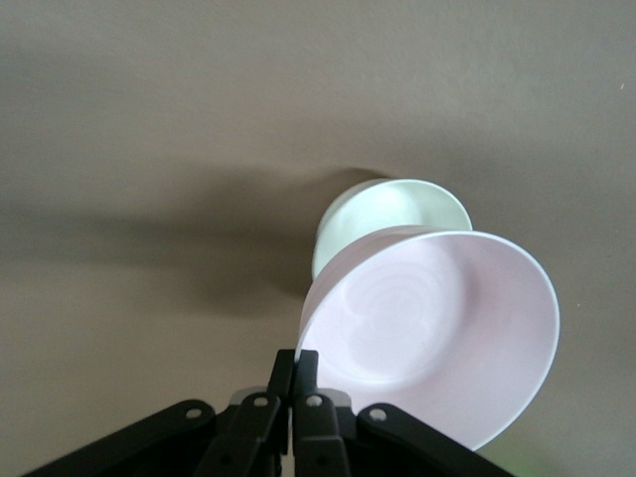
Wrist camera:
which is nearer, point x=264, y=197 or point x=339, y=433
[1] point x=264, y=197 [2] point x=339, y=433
[2]
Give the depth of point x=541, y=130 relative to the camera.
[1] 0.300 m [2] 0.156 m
[1]
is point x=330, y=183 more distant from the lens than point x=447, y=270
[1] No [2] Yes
[2]
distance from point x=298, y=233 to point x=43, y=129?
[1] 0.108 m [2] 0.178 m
[2]
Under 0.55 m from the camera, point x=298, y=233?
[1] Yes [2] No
[1]
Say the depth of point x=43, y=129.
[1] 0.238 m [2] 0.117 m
[1]
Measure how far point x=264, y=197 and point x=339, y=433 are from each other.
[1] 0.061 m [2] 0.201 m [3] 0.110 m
[2]
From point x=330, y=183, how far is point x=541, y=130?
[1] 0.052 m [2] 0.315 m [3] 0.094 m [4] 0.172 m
[4]
